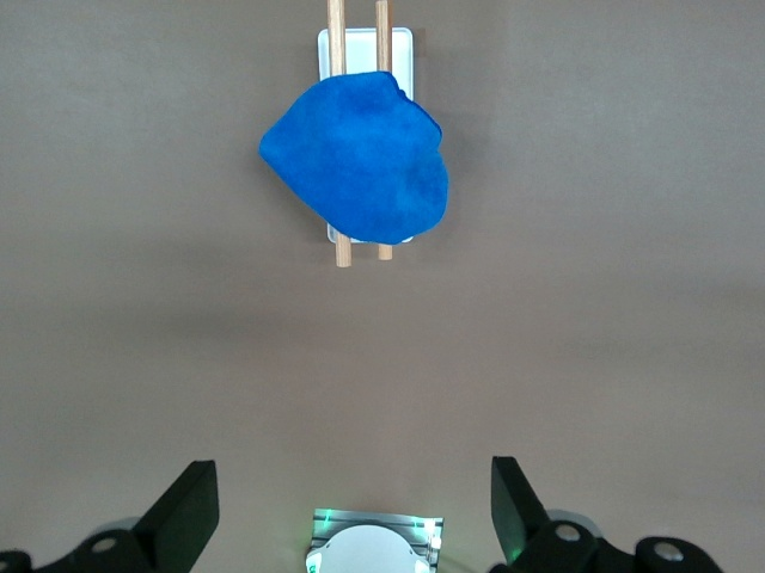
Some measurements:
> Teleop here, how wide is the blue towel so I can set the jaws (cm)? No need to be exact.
18 centimeters
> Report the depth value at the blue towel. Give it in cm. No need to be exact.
41 centimeters
